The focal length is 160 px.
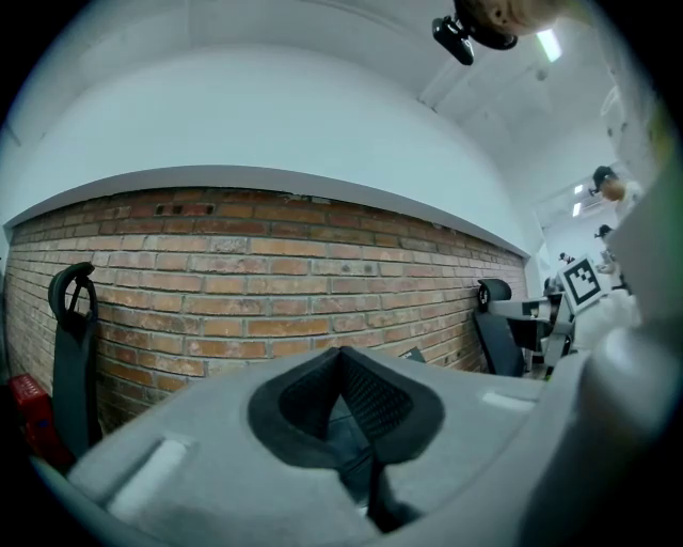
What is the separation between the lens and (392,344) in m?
0.527

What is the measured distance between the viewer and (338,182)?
0.429m

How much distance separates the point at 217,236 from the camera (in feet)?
1.312

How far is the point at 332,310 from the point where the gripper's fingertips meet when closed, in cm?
37.7

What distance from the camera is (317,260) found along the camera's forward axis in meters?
0.497

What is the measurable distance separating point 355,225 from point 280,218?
263mm

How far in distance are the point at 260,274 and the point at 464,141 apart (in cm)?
156.3

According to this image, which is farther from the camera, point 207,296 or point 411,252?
point 411,252

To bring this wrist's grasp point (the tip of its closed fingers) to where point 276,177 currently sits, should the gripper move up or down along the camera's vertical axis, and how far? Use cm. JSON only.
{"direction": "up", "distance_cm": 31.1}

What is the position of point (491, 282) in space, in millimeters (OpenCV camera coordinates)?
(815, 61, 689)

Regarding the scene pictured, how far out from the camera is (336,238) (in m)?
0.534

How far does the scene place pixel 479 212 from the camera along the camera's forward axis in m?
0.709

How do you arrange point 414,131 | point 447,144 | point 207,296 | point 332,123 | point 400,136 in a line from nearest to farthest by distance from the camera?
point 207,296 < point 332,123 < point 400,136 < point 414,131 < point 447,144

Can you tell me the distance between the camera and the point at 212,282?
0.376m

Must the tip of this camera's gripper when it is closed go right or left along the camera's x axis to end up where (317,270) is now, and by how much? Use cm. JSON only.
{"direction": "left", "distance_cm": 8.2}

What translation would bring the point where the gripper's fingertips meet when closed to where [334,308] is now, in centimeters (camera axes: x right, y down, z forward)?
(-3.0, 6.0, 37.4)

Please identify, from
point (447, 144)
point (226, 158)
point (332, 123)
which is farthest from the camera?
point (447, 144)

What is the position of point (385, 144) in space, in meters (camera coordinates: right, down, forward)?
(0.170, -0.487, 0.514)

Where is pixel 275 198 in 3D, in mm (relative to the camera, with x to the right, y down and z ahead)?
(-217, -242, 483)

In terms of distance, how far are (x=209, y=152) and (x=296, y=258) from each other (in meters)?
0.390

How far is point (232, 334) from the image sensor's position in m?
0.367

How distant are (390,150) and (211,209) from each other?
65.8 centimetres

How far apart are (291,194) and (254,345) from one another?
482 millimetres

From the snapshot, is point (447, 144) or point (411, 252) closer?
point (411, 252)

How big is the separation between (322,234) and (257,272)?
0.235 m

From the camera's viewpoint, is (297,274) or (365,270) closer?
(297,274)

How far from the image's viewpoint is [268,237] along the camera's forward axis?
456 mm
